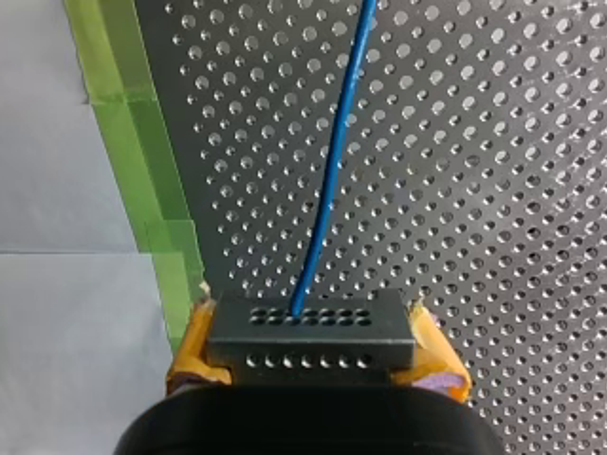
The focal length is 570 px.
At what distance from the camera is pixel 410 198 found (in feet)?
1.375

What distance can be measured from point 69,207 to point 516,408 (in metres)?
0.403

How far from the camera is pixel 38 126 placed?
16.99 inches

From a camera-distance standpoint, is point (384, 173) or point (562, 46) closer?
point (562, 46)

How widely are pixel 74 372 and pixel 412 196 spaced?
1.144 ft

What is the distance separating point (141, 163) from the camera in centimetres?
43.2

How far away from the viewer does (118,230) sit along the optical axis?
1.496ft

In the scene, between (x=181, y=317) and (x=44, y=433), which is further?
(x=44, y=433)

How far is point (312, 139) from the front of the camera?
0.414 metres

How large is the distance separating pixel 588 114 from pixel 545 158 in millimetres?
38

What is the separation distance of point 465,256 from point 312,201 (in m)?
0.123

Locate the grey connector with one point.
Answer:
(312, 328)

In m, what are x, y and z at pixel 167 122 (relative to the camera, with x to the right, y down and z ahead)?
(-0.098, -0.076, 0.417)

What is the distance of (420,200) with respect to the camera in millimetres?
419

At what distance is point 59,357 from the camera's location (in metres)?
0.521

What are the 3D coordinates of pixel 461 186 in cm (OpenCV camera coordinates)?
(11.3, -2.9, 41.1)

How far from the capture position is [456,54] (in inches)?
14.88

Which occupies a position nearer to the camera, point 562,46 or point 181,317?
point 562,46
